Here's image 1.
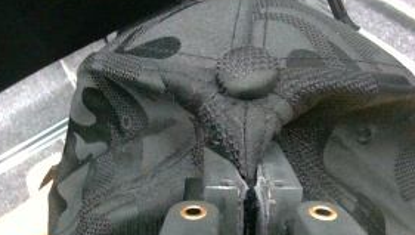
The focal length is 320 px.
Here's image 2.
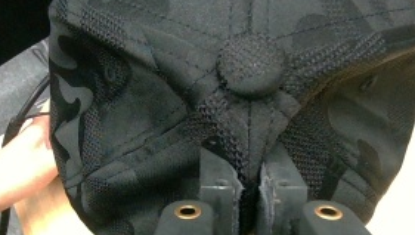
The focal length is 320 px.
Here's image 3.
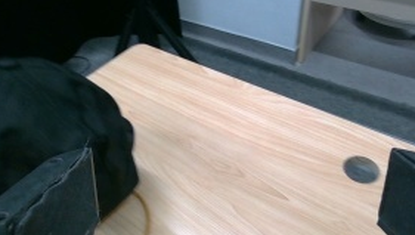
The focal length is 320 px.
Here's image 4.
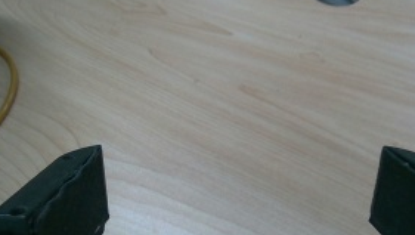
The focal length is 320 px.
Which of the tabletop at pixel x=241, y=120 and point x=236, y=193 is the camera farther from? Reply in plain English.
The tabletop at pixel x=241, y=120 lies farther out.
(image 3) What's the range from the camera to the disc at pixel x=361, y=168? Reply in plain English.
About 45.8 centimeters from the camera.
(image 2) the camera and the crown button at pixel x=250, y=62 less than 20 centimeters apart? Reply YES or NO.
YES
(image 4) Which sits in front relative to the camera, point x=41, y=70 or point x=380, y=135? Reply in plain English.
That's point x=380, y=135.
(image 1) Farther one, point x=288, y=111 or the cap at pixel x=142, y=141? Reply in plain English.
Farther: the cap at pixel x=142, y=141
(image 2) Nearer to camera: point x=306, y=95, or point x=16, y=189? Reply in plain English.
point x=306, y=95
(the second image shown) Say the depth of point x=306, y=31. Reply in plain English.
I'd say 10.3 centimeters.
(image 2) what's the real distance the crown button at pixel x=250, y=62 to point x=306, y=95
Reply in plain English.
About 2.0 centimeters apart.
